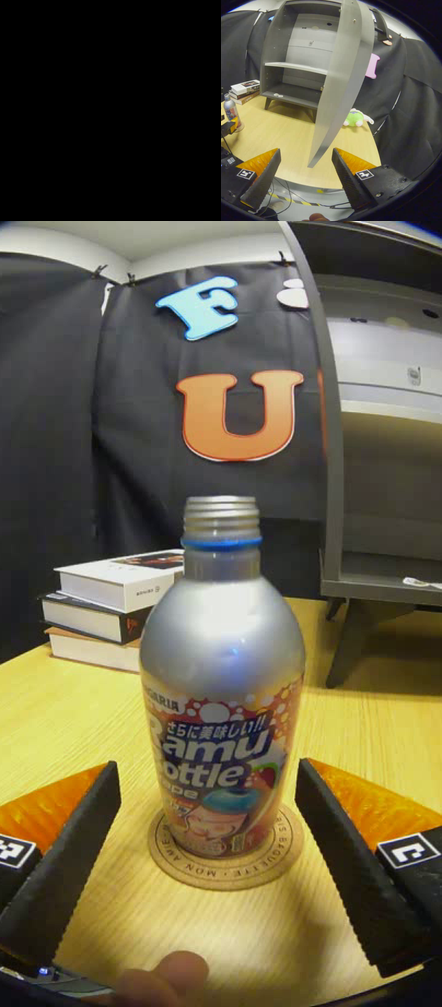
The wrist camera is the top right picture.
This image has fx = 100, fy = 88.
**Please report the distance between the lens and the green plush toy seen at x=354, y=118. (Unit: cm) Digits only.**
58.2

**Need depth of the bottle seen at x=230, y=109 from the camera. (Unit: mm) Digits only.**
243

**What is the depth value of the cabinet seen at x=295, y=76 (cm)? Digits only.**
61.4

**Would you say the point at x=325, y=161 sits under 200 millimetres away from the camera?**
No

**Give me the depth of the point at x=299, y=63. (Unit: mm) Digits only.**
555

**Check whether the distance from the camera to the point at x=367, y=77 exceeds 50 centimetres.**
Yes

